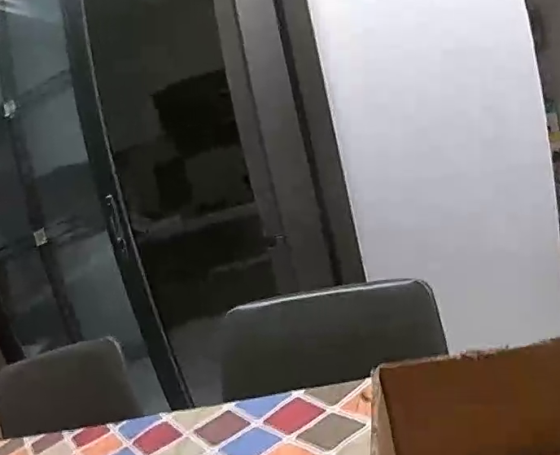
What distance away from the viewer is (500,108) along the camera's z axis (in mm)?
1289

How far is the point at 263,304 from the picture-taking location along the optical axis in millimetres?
830

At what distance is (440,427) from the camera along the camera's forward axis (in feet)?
1.223

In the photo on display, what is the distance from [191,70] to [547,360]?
247.9 cm

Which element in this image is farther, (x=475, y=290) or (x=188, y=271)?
(x=188, y=271)

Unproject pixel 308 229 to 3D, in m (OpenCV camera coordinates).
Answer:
(0.090, 0.008, 1.582)

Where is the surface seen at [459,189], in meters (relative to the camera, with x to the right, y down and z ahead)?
(0.495, -0.122, 1.350)

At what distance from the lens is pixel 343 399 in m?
0.644

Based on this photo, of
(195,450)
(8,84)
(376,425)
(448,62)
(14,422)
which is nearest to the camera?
(376,425)

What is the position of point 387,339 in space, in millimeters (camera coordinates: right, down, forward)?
(165, 170, 743)

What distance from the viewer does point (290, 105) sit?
149.0 cm

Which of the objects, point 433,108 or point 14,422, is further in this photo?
point 433,108

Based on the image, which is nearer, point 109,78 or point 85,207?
point 85,207

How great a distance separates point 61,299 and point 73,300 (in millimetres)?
55

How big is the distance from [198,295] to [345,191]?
4.756 feet

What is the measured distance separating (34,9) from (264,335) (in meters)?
1.557

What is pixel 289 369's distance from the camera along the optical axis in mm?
785

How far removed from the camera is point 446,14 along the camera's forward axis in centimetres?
126.9

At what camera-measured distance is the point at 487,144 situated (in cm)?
131.4

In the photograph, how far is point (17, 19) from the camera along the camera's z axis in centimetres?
158.8

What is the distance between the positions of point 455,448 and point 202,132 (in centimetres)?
235.9

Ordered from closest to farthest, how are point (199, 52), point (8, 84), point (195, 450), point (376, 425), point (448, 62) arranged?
point (376, 425) → point (195, 450) → point (448, 62) → point (8, 84) → point (199, 52)

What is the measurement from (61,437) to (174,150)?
77.86 inches
